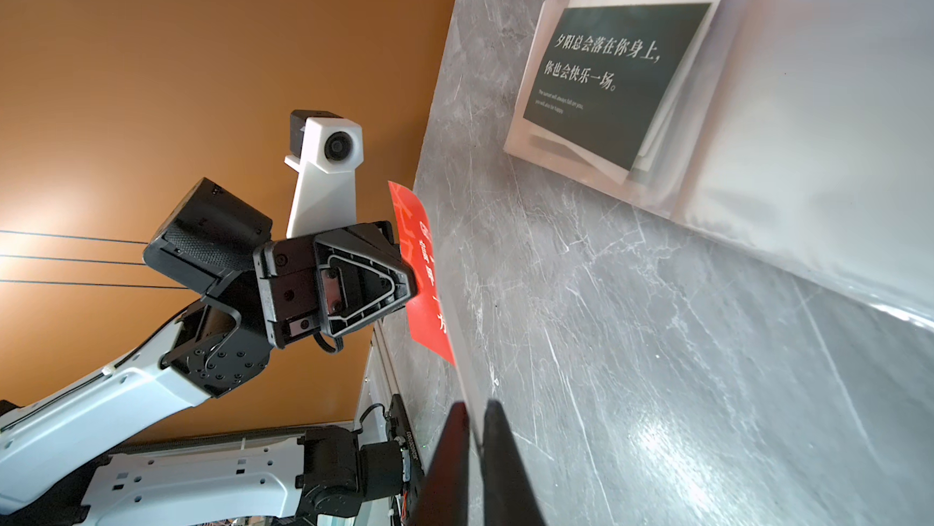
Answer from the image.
Query: Which way along the left-right axis of the frame is the red card at 427,322 from the hand?
Result: left
Query: Horizontally speaking, does the dark green card at 617,50 need to move left or right to be in the middle of the image?
Result: left
Query: On the screen, to get to the dark green card at 617,50, which vertical direction does the red card at 427,322 need to take?
Result: up
